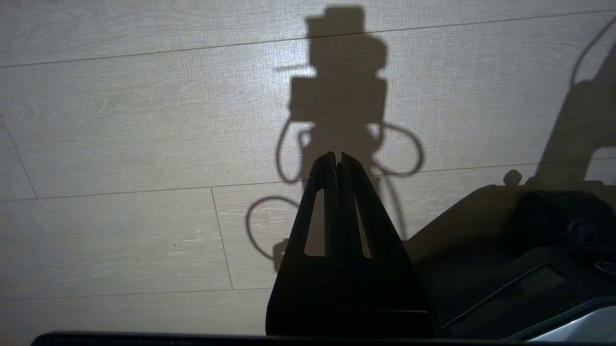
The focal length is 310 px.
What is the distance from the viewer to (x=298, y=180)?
0.467 meters

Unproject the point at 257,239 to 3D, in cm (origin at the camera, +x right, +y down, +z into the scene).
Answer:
(-8.2, 9.9, 50.3)

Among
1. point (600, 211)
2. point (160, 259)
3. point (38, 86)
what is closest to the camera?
point (600, 211)

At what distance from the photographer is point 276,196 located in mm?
476

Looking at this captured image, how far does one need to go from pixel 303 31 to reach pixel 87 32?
0.282m

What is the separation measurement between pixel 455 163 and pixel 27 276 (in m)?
0.743

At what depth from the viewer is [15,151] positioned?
46.7 centimetres

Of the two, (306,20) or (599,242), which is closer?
(599,242)

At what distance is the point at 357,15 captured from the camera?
1.276 ft

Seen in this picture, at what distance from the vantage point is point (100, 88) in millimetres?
428

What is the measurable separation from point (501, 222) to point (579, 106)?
0.190 meters

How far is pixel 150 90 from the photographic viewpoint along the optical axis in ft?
1.402

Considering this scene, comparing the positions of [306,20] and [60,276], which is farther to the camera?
[60,276]

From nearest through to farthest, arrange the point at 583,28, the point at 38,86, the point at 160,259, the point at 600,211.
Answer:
1. the point at 600,211
2. the point at 583,28
3. the point at 38,86
4. the point at 160,259

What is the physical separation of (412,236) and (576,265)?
0.751ft

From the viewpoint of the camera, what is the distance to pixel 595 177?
454 millimetres

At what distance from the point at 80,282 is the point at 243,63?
19.07 inches

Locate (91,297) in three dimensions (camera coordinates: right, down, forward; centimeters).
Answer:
(-39.4, 21.8, 56.2)

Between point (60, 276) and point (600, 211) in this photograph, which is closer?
point (600, 211)

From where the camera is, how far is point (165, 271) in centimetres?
53.4

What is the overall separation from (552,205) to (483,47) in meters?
0.220

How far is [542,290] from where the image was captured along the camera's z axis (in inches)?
10.87

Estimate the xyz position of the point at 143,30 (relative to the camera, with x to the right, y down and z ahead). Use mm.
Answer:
(-214, -190, 402)
